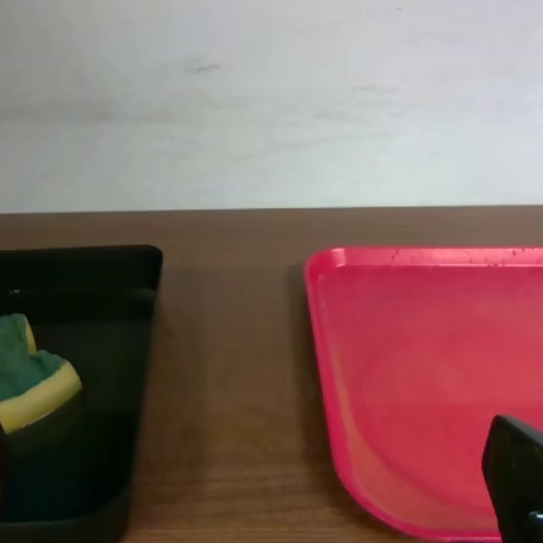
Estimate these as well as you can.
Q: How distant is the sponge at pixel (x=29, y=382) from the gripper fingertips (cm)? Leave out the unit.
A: 26.8
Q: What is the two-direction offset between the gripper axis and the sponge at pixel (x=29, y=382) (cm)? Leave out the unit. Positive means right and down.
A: (-14.2, 13.3)
